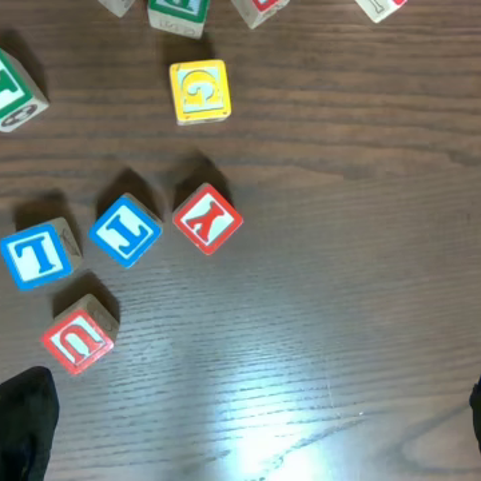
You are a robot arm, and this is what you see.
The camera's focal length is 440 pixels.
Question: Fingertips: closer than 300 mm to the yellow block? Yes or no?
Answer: yes

